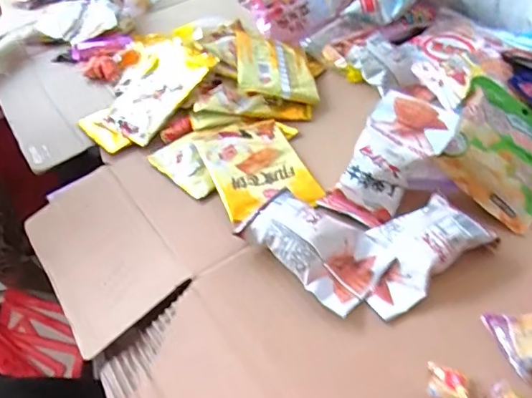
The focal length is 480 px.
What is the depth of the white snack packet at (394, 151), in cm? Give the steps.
Endpoints: (429, 93), (349, 215)
True size ≈ 13.9 cm
Size in pixels = √((429 − 349)² + (215 − 93)²) = 146 px
Distance from the camera = focal length × true size / size in pixels = 480 × 13.9 / 146 = 45.7 cm
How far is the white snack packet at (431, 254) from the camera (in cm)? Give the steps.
Endpoints: (366, 302), (473, 218)
True size ≈ 11.7 cm
Size in pixels = √((473 − 366)² + (302 − 218)²) = 136 px
Distance from the camera = focal length × true size / size in pixels = 480 × 11.7 / 136 = 41.3 cm
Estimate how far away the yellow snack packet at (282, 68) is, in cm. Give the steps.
Endpoints: (235, 31), (318, 101)
True size ≈ 14.4 cm
Size in pixels = √((318 − 235)² + (101 − 31)²) = 109 px
Distance from the camera = focal length × true size / size in pixels = 480 × 14.4 / 109 = 63.4 cm
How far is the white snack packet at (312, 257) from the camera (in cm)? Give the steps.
Endpoints: (262, 208), (371, 289)
True size ≈ 12.0 cm
Size in pixels = √((371 − 262)² + (289 − 208)²) = 136 px
Distance from the camera = focal length × true size / size in pixels = 480 × 12.0 / 136 = 42.4 cm
